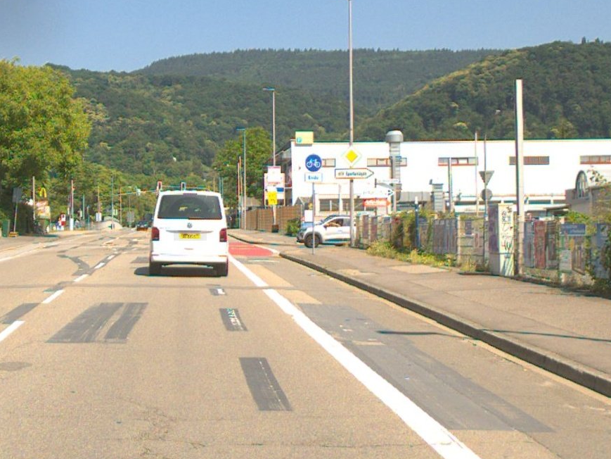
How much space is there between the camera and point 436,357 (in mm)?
12803

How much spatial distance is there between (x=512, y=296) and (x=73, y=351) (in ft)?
28.5

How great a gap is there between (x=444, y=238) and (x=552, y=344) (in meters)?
17.1

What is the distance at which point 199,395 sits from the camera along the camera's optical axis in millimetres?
9704

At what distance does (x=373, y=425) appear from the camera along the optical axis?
855 centimetres

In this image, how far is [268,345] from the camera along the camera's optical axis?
44.3 feet

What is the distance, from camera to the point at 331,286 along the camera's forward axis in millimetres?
24650

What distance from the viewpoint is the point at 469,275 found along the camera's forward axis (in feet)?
78.2

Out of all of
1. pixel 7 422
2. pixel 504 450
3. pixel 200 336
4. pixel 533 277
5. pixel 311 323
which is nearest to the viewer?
pixel 504 450

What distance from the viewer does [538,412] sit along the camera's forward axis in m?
9.46

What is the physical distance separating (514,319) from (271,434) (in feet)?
26.3

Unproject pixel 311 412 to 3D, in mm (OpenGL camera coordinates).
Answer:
(37, -1371, -9006)

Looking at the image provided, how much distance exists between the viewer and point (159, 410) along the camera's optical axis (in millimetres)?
9099

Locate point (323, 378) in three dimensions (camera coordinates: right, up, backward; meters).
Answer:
(0.16, -1.34, -10.86)

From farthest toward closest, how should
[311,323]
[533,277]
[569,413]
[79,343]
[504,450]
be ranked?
[533,277], [311,323], [79,343], [569,413], [504,450]

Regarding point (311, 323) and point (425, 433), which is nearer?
point (425, 433)

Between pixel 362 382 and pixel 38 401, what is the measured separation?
10.1 ft

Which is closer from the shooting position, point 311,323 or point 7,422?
point 7,422

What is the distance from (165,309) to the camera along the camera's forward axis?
1778cm

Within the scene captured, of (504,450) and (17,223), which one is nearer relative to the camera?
(504,450)

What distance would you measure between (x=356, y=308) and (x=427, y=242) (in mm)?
13231

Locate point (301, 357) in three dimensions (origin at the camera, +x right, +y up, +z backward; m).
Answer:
(-0.05, -1.33, -12.47)

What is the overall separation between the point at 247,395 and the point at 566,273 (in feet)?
40.8
